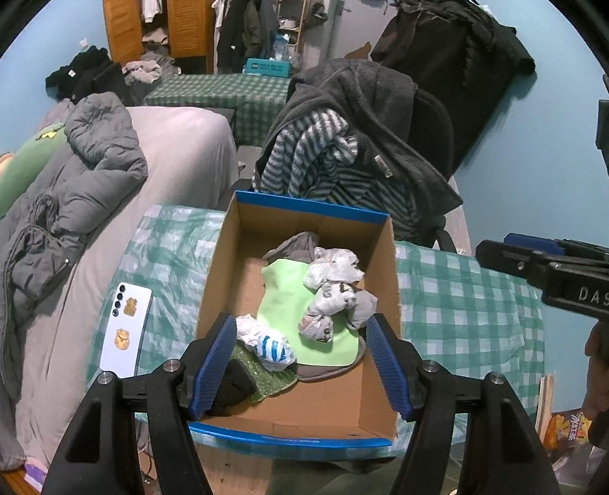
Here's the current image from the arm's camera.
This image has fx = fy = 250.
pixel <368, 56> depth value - 206cm
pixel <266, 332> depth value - 29cm
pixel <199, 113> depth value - 101cm
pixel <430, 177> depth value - 52cm
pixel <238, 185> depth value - 58cm
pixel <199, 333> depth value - 24cm
